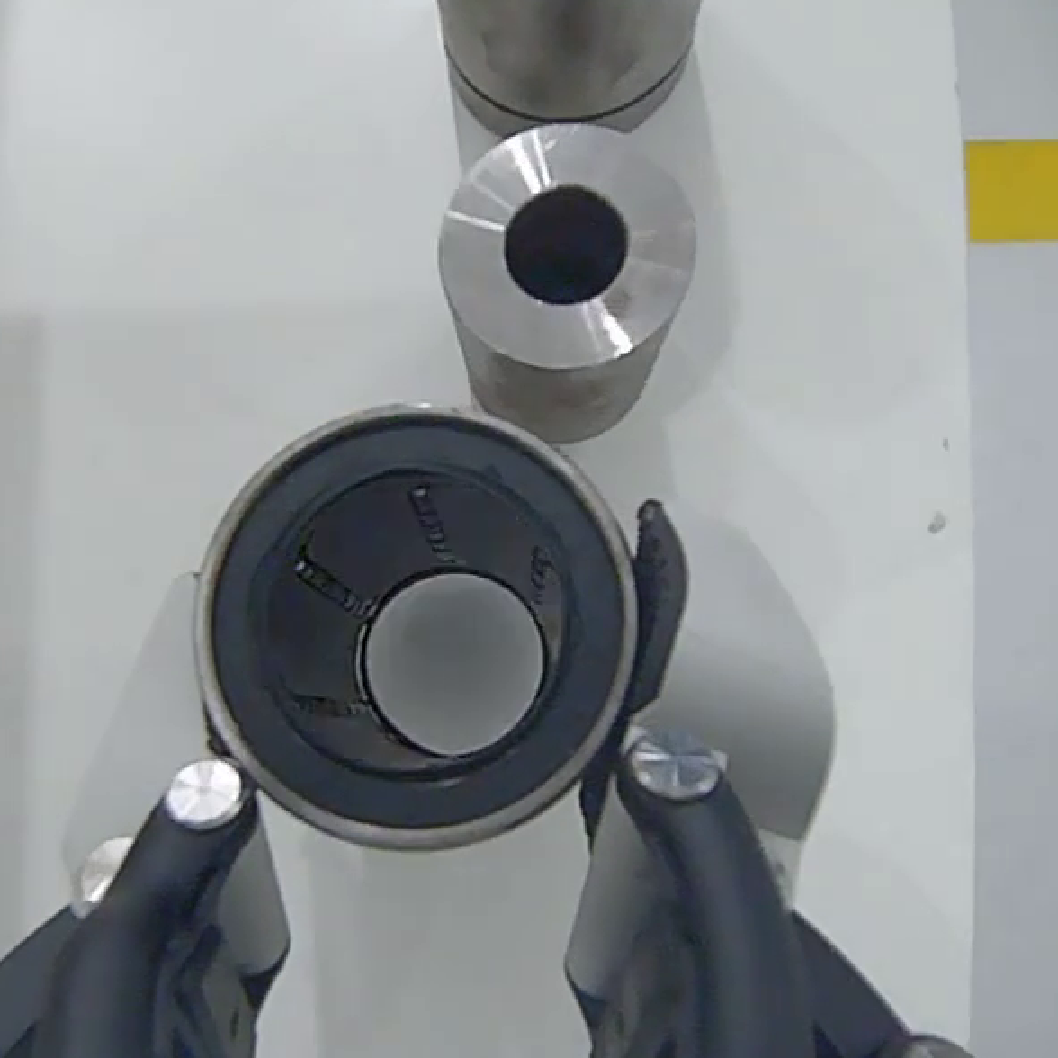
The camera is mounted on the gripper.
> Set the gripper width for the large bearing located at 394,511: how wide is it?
4.9 centimetres wide.
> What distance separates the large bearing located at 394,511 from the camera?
Roughly 11.4 centimetres.
